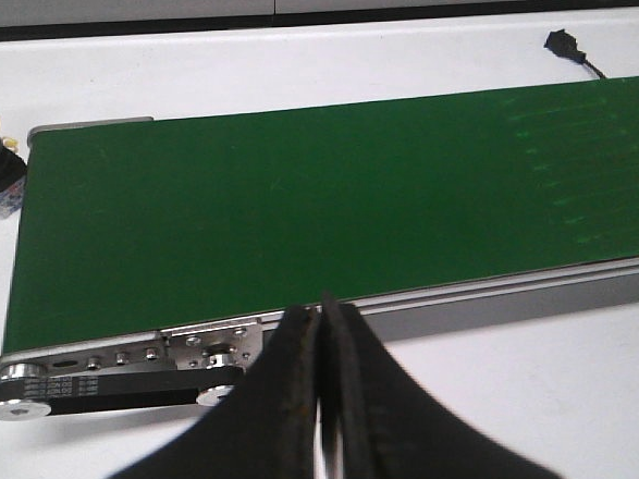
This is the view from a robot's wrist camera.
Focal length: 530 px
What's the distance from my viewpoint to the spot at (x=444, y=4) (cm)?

about 55.1 centimetres

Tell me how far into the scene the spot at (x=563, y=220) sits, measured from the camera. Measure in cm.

about 33.2 centimetres

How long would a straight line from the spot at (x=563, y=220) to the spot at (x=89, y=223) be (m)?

about 0.285 metres

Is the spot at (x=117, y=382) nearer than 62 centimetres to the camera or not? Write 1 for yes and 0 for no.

1

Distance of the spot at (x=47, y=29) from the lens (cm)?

about 50.0 centimetres

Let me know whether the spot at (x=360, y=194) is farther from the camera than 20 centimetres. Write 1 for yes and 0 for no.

1

